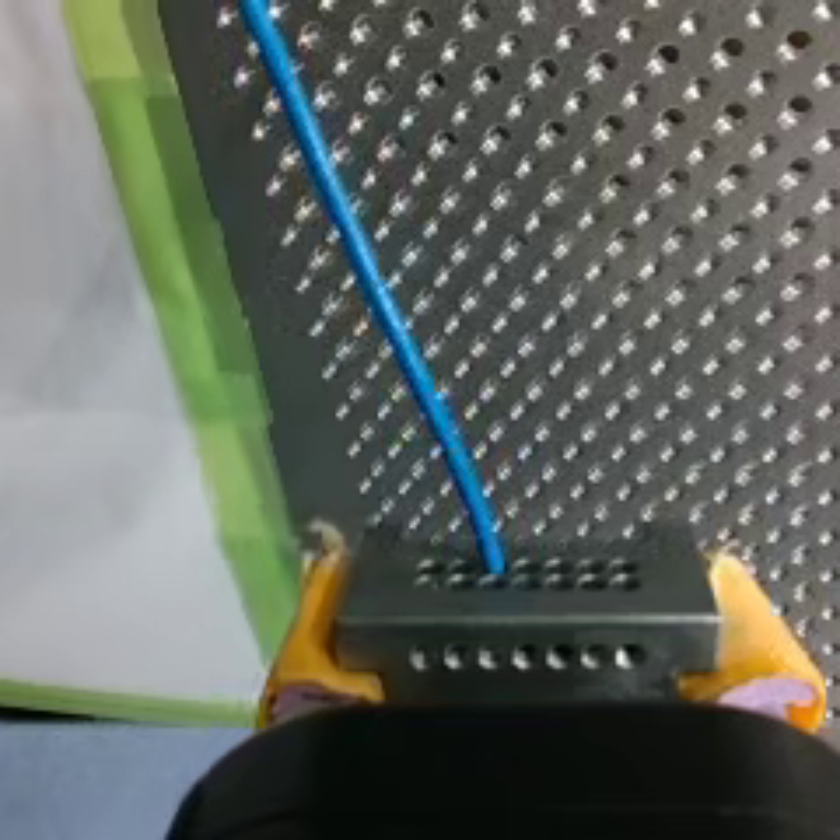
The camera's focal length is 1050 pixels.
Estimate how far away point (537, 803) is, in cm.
7.7
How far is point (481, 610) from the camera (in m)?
0.115
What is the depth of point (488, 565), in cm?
12.2
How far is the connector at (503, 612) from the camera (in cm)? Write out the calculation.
Actual size ≈ 4.1 cm
Edges: (341, 612), (715, 612)
Size in the image = 715 - 341 = 374 px
Depth = focal length · actual size / size in the image = 1050 · 4.1 / 374 = 11.5 cm
